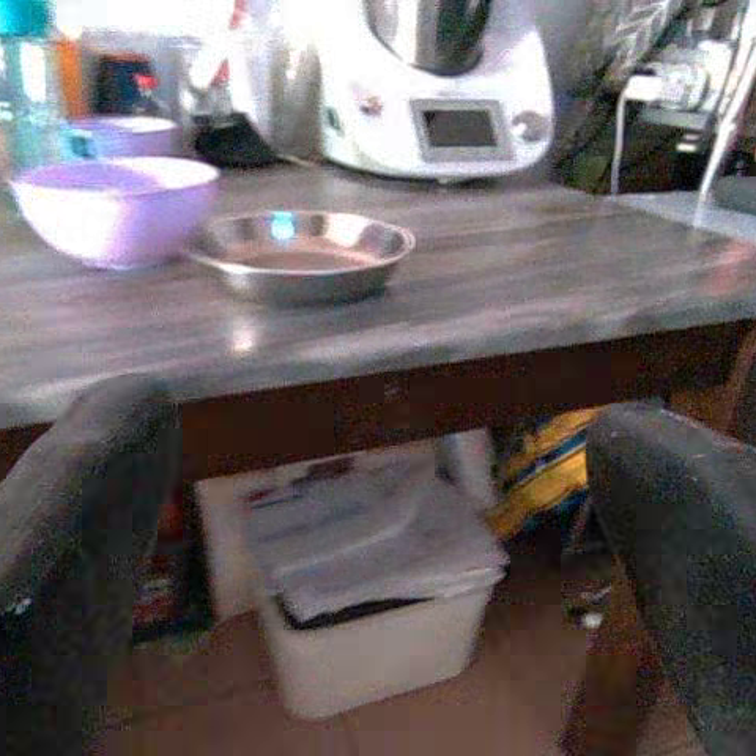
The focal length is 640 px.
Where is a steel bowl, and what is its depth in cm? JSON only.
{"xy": [279, 255], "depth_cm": 48.3}
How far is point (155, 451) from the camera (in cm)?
9.1
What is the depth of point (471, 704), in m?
0.93
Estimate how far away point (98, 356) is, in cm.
34.7
